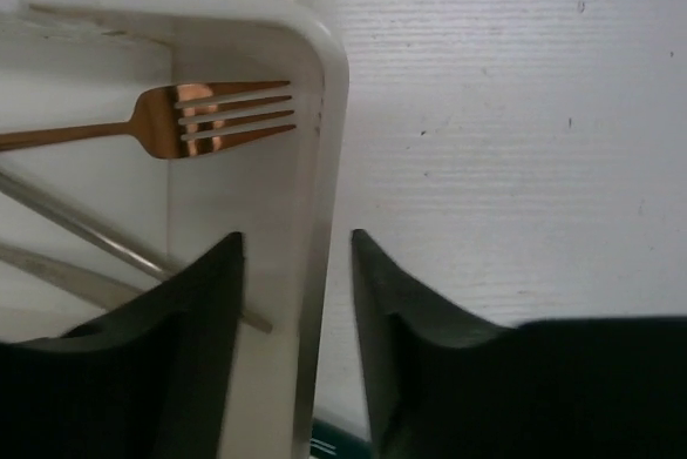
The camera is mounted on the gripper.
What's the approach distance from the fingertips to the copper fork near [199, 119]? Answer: Approximately 50 millimeters
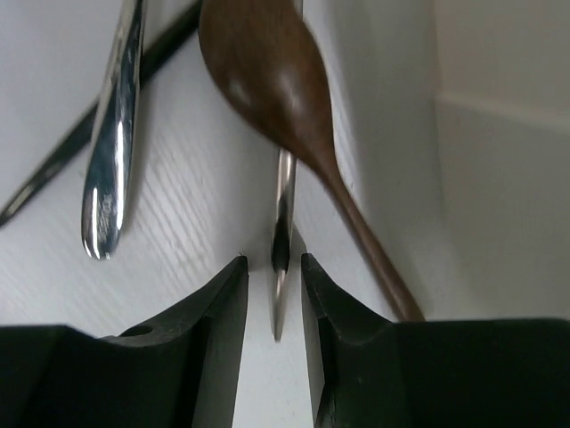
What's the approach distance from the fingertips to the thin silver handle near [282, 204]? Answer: Approximately 11 millimeters
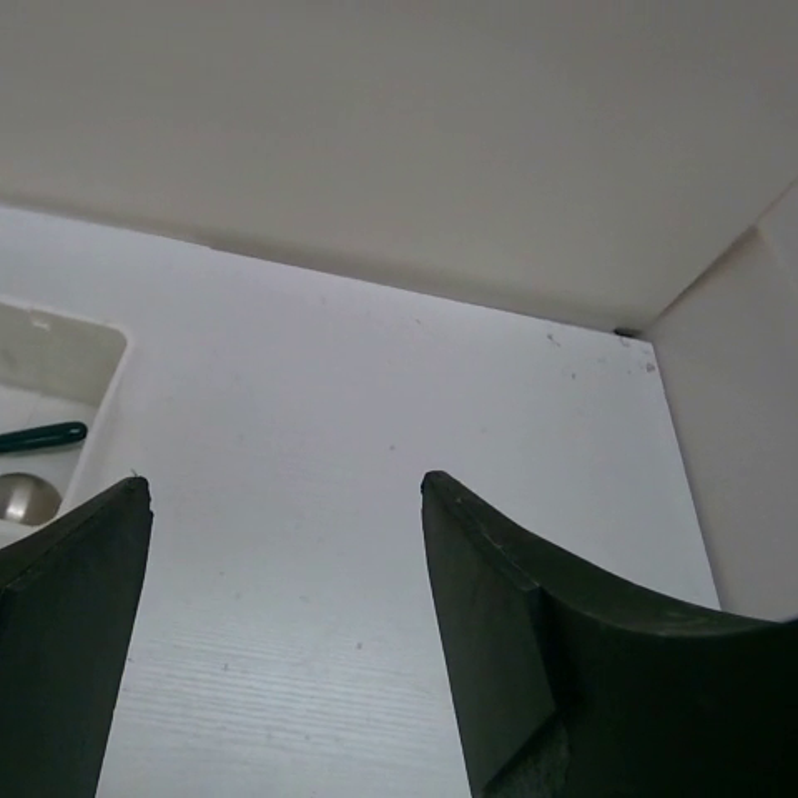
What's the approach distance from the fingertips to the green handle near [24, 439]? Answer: Approximately 182 millimeters
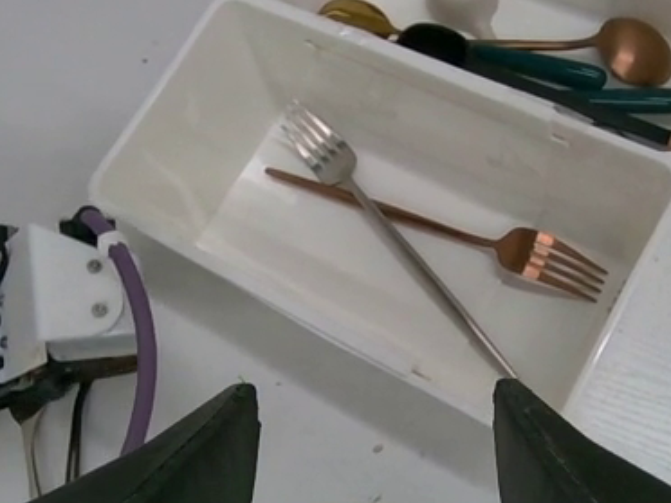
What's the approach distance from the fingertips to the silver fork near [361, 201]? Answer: Approximately 237 millimeters
